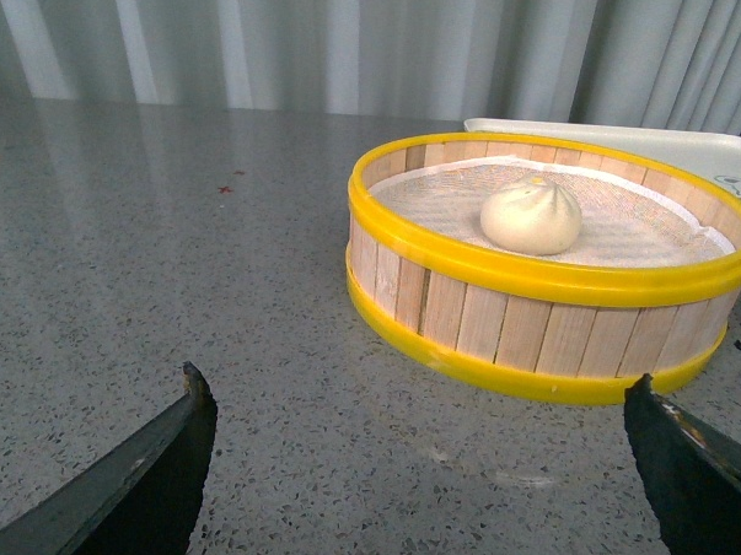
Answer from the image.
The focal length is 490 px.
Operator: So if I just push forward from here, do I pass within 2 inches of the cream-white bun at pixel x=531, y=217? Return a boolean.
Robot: false
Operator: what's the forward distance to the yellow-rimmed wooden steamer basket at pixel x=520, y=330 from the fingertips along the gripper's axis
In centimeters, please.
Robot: 9.2
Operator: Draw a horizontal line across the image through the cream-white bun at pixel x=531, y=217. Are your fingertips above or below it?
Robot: below
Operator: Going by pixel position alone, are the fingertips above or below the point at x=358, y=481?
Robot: above
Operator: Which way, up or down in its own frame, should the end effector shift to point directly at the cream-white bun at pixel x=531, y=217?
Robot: down
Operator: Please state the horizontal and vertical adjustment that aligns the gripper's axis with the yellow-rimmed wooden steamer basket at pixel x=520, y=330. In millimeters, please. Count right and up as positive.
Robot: [+53, -43]
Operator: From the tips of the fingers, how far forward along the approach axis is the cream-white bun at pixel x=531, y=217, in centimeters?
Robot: 17.8
